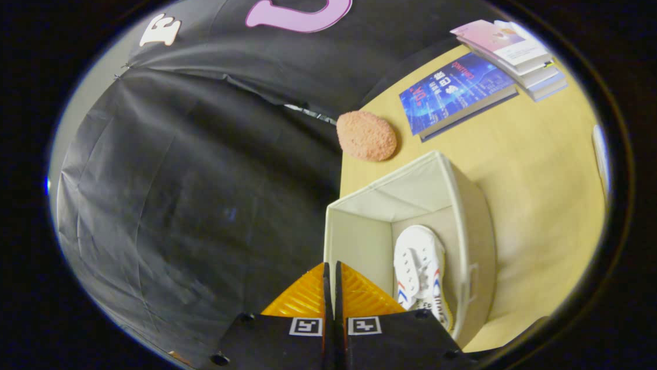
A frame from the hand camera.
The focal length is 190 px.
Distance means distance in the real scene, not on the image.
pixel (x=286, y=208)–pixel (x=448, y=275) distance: 0.518 m
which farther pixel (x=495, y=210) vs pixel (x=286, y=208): pixel (x=286, y=208)
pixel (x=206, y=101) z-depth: 0.544 m
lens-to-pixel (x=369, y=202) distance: 0.269 m
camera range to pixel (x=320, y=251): 0.637 m
